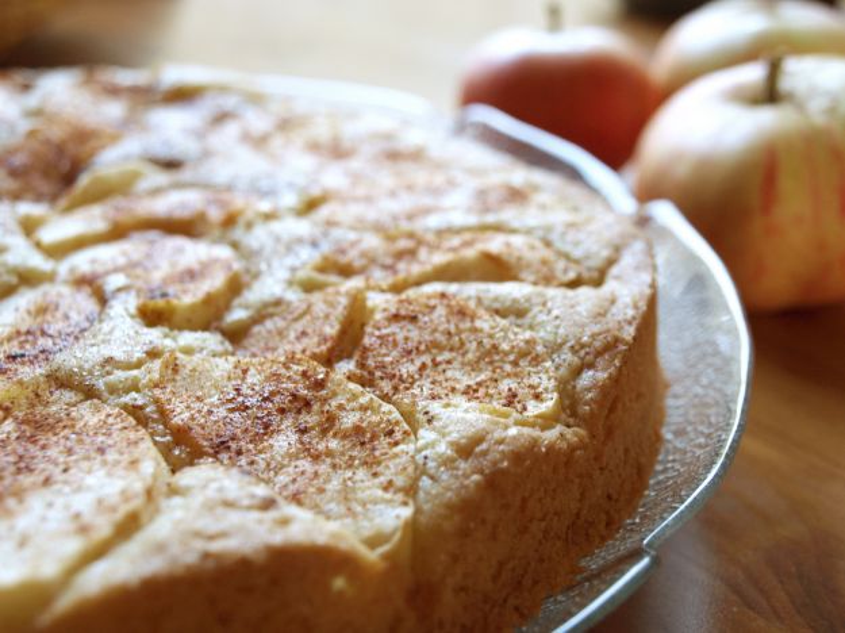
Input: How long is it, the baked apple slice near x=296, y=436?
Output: 56 mm.
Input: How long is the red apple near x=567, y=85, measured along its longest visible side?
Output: 64 mm.
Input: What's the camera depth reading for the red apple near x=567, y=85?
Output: 510 mm.
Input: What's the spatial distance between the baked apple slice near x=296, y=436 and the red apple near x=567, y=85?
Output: 245 mm.
